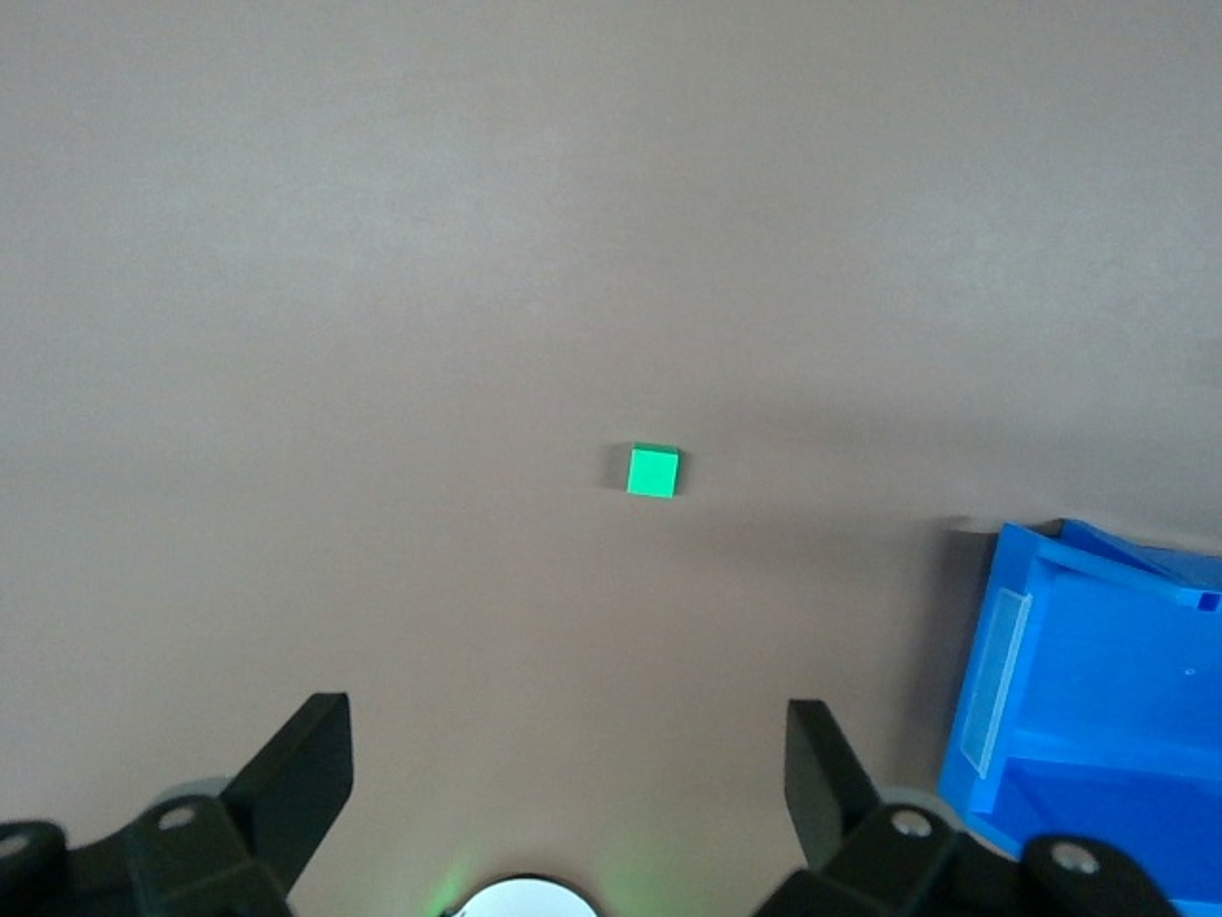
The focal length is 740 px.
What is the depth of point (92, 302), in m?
0.57
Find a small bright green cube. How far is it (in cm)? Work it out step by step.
Position in the image: (655, 463)
Edge pixels: (650, 495), (656, 445)
Size in the image = √((656 − 650)² + (495 − 445)²) = 50 px
Real size ≈ 3.9 cm
Depth = focal length × real size / size in the image = 740 × 3.9 / 50 = 57.7 cm
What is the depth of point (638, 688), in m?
0.63
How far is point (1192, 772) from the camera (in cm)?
64.0
